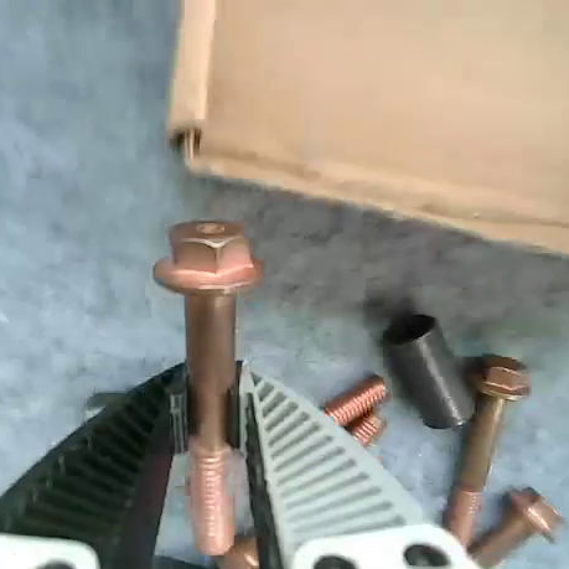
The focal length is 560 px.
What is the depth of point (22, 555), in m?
0.072
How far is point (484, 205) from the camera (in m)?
0.172
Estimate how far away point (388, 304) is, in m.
0.183
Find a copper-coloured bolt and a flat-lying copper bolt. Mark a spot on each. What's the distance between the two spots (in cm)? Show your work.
Copper-coloured bolt: pixel (368, 428), depth ~ 18.3 cm
Flat-lying copper bolt: pixel (531, 515), depth ~ 18.9 cm
Offset in the image plane ~ 6.4 cm
Depth offset = 18.9 - 18.3 = 0.6 cm
Straight-line distance = sqrt(offset in the image plane**2 + depth offset**2) = sqrt(6.4**2 + 0.6**2) = 6.4 cm
